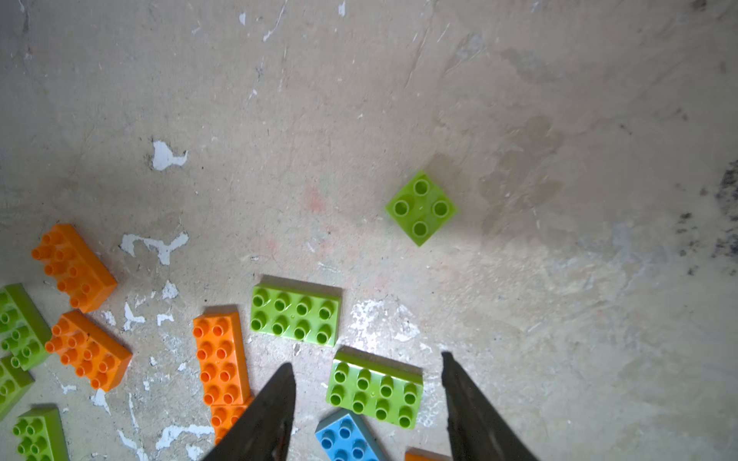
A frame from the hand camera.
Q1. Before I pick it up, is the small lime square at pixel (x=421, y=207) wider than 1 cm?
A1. yes

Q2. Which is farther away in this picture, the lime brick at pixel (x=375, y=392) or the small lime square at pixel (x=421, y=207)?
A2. lime brick

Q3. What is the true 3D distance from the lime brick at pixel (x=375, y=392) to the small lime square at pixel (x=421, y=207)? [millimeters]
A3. 123

